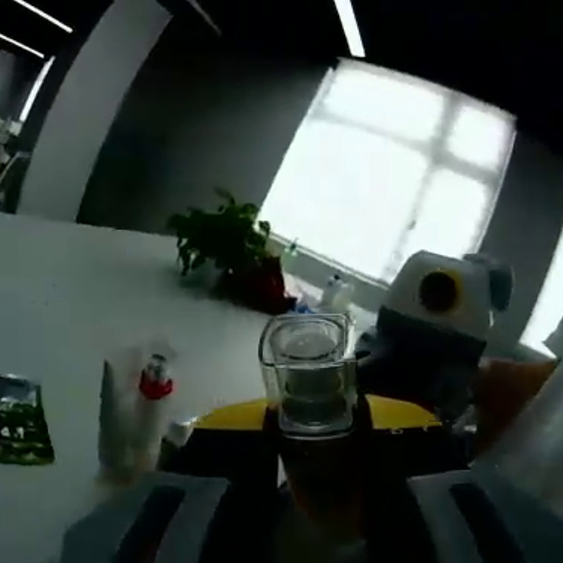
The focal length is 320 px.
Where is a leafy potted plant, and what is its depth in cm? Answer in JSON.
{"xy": [225, 237], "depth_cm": 103.9}
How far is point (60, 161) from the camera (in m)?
2.063
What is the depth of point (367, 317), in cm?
180.1
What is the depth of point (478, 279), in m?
0.179
